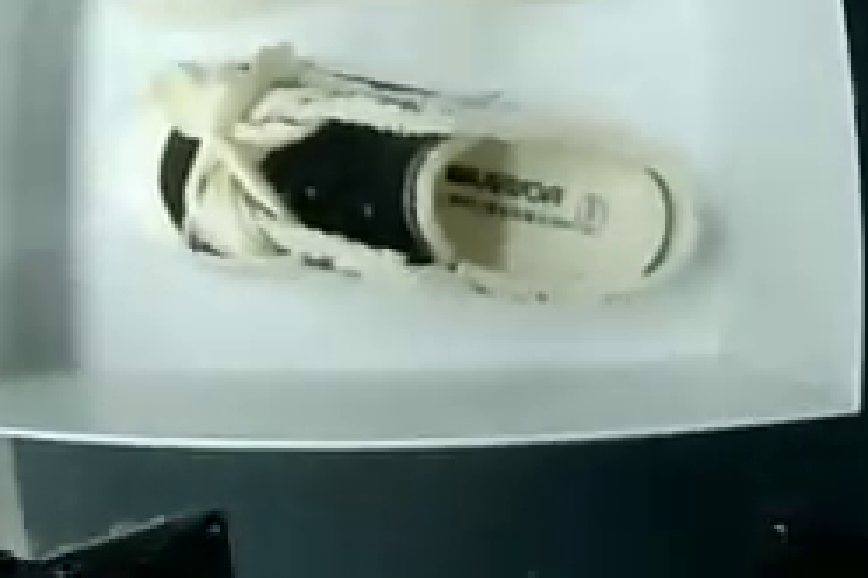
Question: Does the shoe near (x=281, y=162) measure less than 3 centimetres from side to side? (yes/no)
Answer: No

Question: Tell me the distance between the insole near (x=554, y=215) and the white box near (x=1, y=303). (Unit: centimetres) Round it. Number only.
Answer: 28

